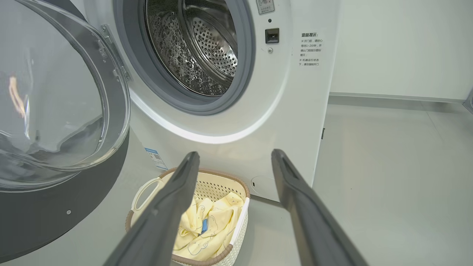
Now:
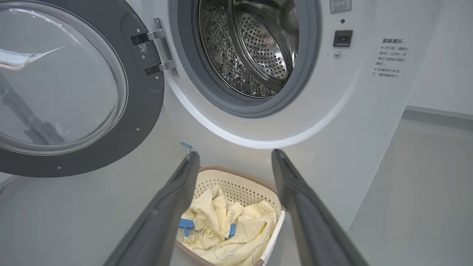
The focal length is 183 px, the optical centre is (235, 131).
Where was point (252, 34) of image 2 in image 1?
[205, 37]
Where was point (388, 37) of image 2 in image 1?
[305, 32]
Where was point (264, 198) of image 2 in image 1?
[232, 190]
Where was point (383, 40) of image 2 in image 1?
[302, 35]
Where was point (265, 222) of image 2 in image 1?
[232, 210]
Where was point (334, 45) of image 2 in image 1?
[267, 42]
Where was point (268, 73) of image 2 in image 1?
[225, 73]
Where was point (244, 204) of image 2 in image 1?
[215, 200]
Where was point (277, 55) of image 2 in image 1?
[231, 56]
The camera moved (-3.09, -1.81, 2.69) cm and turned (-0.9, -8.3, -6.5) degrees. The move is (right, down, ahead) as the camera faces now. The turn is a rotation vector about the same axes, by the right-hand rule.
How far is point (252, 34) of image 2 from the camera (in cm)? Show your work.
Same point in image 1: (205, 37)
Lens distortion: small
Corrected for the turn = (205, 37) rotated by (0.9, 8.3, 6.5) degrees = (243, 33)
Shift in x = 243 - 252 = -9 px, too small to triangulate
Depth by eye ≈ 60.8 cm
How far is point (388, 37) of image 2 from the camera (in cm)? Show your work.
Same point in image 1: (305, 32)
Lens distortion: too large to triangulate
Depth by eye ≈ 20.6 cm
